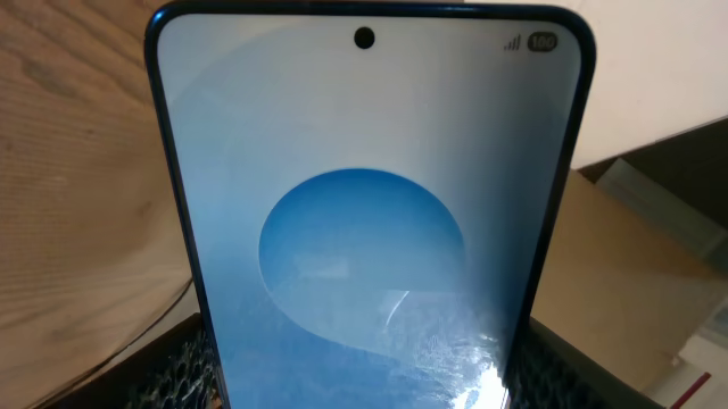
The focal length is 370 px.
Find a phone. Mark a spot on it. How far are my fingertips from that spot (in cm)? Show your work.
Where the fingertips would meet: at (363, 335), depth ≈ 9.5 cm
Phone: at (370, 120), depth ≈ 6.7 cm
Forward = object depth − fingertip depth = 6.7 − 9.5 = -2.8 cm
Right of the fingertips ≈ 0.2 cm
Down from the fingertips ≈ -4.9 cm
Straight-line distance = √(forward² + right² + down²) = √((-2.8)² + 0.2² + (-4.9)²) = 5.6 cm
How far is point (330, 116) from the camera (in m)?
0.067
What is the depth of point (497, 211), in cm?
7.3
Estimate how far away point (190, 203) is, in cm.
7.5
